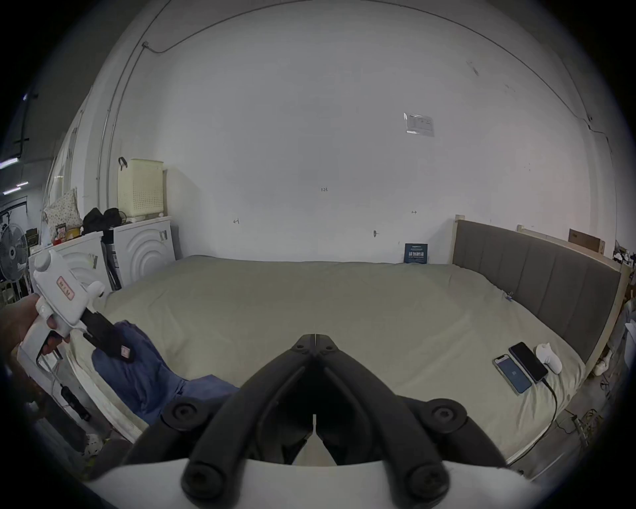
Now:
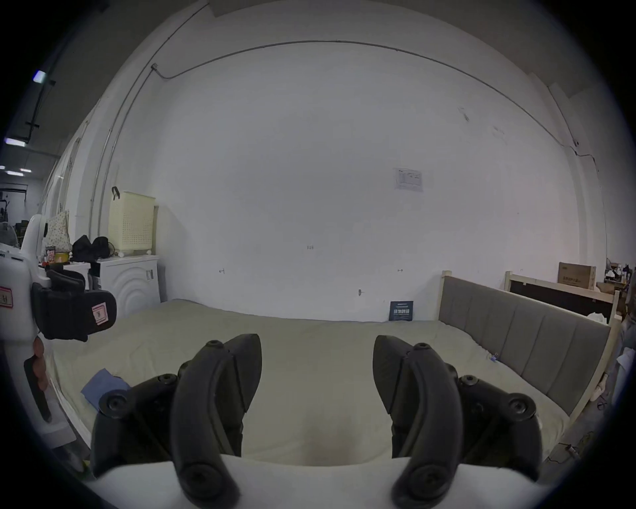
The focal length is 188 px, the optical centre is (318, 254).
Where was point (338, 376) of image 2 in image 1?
[359, 306]
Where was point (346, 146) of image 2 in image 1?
[354, 93]
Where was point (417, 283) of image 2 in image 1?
[430, 226]
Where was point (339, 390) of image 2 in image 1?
[362, 317]
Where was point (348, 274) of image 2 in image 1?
[363, 215]
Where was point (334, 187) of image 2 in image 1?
[344, 131]
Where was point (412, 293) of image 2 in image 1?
[426, 236]
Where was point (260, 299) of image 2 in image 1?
[276, 245]
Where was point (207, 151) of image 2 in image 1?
[212, 109]
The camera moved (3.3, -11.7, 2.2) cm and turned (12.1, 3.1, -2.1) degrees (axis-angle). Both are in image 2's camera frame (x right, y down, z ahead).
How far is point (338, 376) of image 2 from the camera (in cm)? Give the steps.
Match in image 1: (359, 306)
Lens distortion: too large to triangulate
Depth ≈ 59.1 cm
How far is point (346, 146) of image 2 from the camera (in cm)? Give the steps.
Match in image 1: (354, 93)
Lens distortion: too large to triangulate
Depth ≈ 116.9 cm
